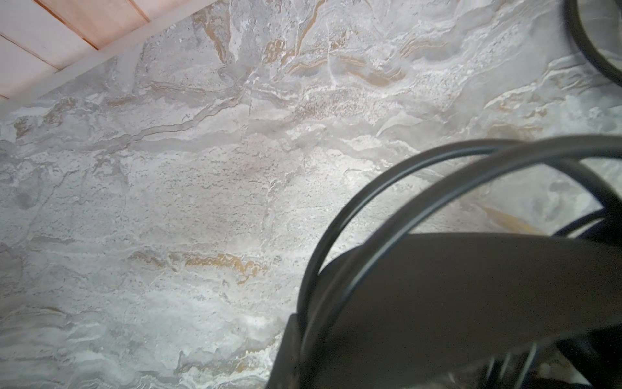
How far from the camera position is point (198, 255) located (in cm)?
18.6

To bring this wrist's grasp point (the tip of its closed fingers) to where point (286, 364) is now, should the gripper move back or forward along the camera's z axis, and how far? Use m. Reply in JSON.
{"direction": "back", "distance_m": 0.028}

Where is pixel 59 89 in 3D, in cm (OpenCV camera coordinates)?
(-24.6, -10.5, 21.9)

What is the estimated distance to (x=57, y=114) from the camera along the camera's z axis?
0.708 ft

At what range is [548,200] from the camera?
16.1cm

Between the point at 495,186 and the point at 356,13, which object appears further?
the point at 356,13

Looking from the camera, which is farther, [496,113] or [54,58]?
[54,58]

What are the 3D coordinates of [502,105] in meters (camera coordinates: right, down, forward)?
(0.155, -0.069, 0.171)

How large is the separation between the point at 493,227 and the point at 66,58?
0.437 meters

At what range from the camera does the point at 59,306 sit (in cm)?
19.6

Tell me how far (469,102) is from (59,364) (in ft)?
1.329

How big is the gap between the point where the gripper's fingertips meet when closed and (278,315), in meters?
0.090

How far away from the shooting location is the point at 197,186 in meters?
0.192

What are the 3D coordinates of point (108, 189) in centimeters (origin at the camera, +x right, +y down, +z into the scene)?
(-18.1, -1.0, 20.2)

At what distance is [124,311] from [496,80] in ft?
1.171

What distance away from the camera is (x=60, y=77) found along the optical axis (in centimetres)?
22.7

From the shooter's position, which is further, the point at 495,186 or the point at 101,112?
the point at 101,112

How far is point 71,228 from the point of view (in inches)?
7.96

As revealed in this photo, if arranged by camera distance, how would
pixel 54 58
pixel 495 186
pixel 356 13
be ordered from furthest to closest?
1. pixel 54 58
2. pixel 356 13
3. pixel 495 186

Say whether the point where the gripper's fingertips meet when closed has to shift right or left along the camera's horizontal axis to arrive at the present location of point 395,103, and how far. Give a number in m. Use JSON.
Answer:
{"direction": "right", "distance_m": 0.076}

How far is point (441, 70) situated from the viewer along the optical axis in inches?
7.02

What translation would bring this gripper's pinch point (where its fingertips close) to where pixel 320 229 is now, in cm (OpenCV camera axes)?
(1.4, -2.9, 8.3)

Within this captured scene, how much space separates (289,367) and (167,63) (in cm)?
25.4

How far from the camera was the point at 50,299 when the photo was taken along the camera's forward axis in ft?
0.649

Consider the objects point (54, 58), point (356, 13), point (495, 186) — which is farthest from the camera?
point (54, 58)

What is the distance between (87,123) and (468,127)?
342mm

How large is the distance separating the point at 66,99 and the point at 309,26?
0.810 feet
